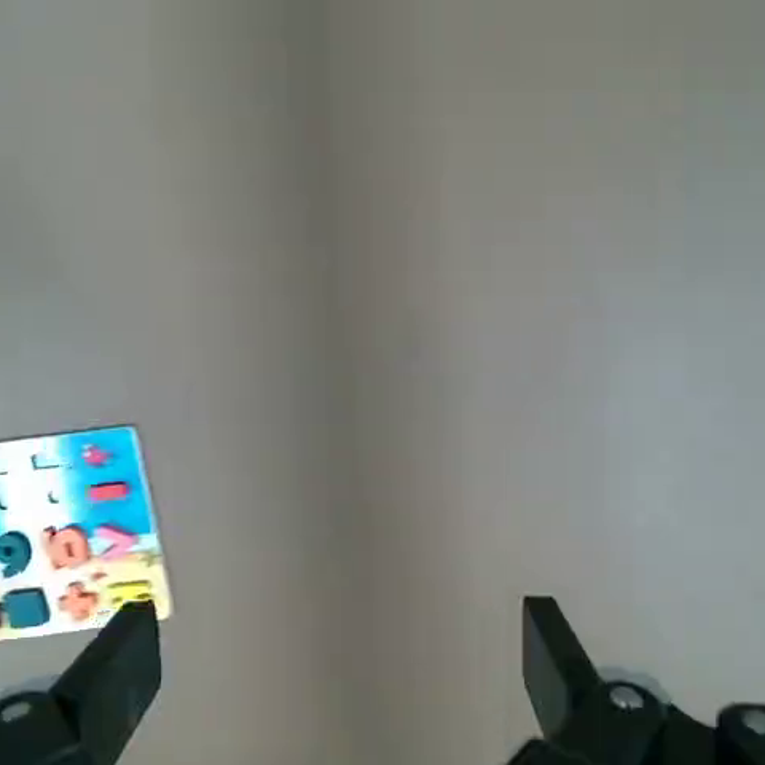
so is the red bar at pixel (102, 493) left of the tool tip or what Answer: Yes
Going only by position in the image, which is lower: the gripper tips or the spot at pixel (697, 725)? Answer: The spot at pixel (697, 725)
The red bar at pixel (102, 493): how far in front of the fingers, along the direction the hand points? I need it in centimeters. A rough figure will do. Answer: 37 cm
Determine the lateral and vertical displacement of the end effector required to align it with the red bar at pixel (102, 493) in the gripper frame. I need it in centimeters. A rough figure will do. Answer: Left 23 cm; down 8 cm
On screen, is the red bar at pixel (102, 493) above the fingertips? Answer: Yes
